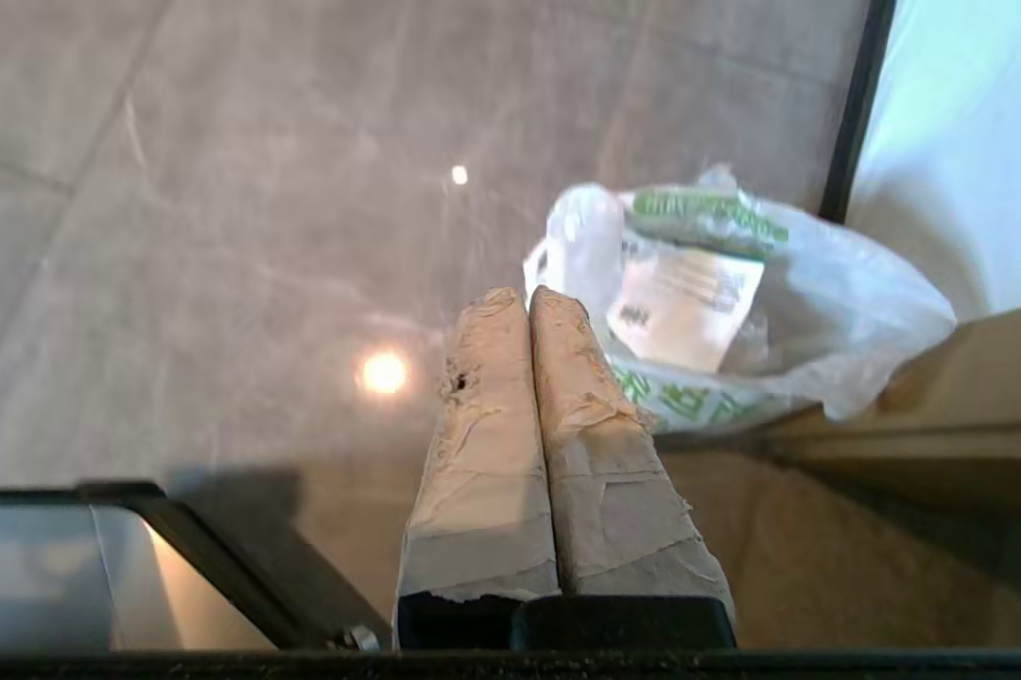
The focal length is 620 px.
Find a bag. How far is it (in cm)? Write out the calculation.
Location: (851, 313)
Edge pixels: (546, 230), (878, 392)
Apparent size = √((878 - 546)² + (392 - 230)²) = 369 px
Physical size ≈ 27.3 cm
Distance from the camera = focal length × physical size / apparent size = 620 × 27.3 / 369 = 45.9 cm
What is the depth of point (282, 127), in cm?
70.3
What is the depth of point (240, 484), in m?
0.625
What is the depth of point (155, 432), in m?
0.634
